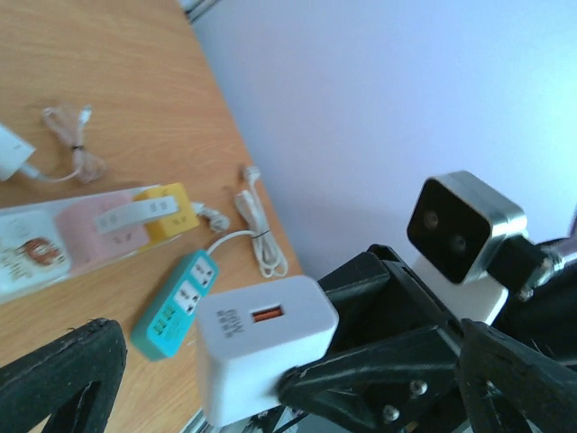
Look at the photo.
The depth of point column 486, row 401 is 8 cm.
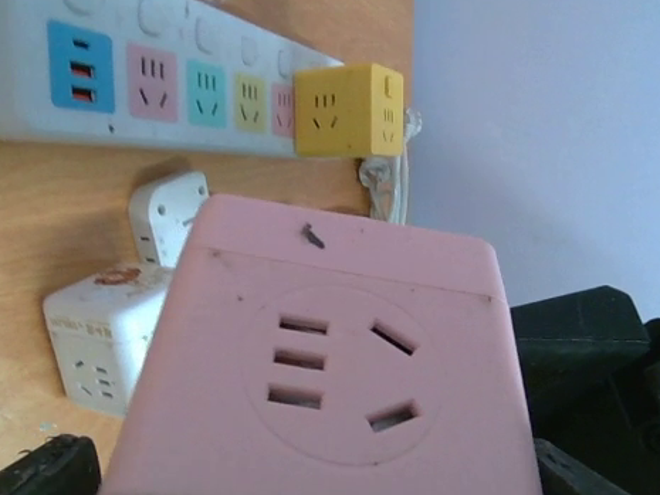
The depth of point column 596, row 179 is 68 cm.
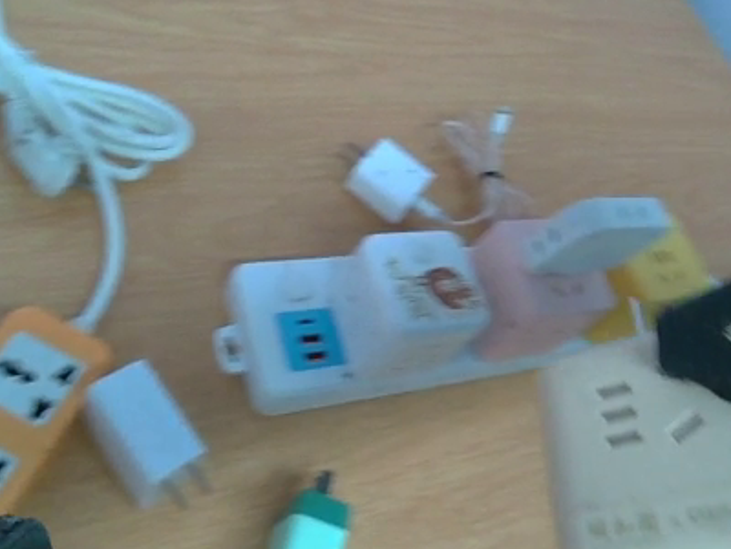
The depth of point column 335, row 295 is 38 cm.
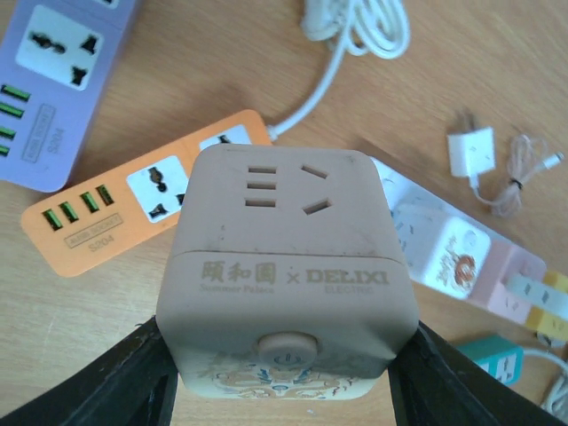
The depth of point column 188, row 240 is 8 cm.
